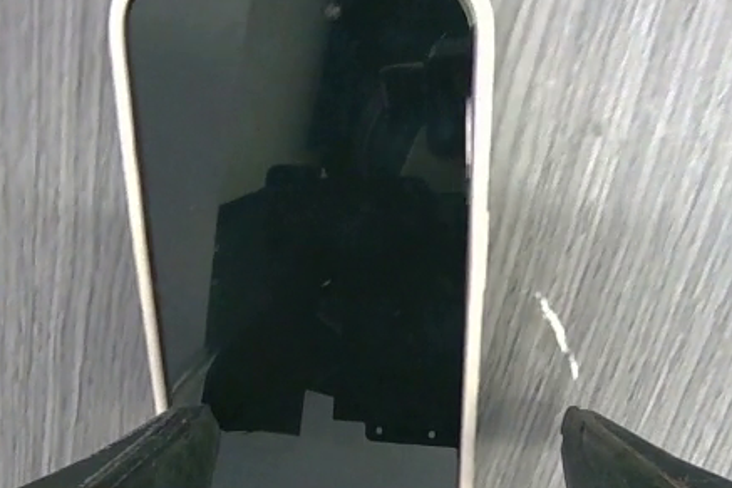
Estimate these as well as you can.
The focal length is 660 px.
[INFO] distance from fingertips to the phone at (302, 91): 72mm
